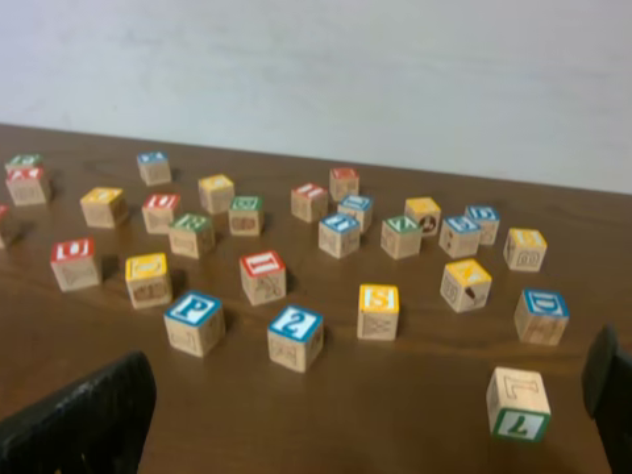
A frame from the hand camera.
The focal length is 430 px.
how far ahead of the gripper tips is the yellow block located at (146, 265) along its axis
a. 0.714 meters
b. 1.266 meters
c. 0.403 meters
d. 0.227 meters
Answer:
d
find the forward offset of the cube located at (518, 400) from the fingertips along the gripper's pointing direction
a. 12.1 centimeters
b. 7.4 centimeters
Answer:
a
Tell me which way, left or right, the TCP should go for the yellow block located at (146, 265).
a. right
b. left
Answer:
b
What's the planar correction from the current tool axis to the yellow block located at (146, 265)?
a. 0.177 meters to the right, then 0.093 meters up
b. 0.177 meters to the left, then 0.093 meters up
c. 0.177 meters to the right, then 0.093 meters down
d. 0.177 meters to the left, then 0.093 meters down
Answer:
d
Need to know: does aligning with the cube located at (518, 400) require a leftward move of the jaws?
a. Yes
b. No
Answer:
b
